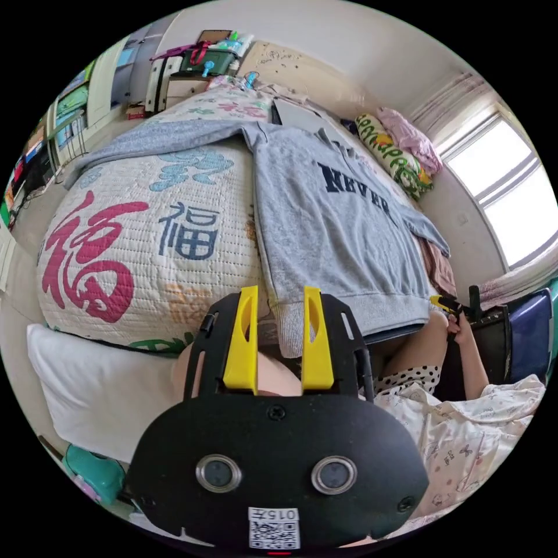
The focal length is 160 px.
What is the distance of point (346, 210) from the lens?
15.55 inches

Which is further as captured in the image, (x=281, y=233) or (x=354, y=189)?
(x=354, y=189)

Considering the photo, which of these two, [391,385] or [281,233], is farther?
[391,385]

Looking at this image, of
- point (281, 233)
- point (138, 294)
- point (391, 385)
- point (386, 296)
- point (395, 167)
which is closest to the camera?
point (138, 294)

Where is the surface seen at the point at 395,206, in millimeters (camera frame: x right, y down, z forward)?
(620, -423, 686)

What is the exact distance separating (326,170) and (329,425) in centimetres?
59.2

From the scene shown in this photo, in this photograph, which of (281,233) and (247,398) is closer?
(247,398)

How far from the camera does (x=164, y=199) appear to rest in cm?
21.3

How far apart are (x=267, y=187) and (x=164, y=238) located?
220 millimetres

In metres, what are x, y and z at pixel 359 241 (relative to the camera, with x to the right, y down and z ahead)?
(0.198, -0.108, 0.371)

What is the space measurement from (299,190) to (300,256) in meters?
0.180

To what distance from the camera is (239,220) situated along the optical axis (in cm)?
26.3

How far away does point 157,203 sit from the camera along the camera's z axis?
0.203m

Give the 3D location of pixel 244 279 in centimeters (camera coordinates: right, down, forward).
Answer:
(-5.2, -0.7, 23.4)

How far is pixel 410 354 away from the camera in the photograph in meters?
0.488

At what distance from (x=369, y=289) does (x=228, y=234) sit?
11.51 inches

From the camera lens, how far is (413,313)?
15.11 inches

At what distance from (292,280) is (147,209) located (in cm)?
26.0

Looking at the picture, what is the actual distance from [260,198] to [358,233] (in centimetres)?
26.1

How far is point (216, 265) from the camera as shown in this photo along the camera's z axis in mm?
220

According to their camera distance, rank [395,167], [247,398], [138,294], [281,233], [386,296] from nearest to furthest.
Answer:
1. [247,398]
2. [138,294]
3. [281,233]
4. [386,296]
5. [395,167]

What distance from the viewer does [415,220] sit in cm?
70.1

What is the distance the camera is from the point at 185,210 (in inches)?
8.82
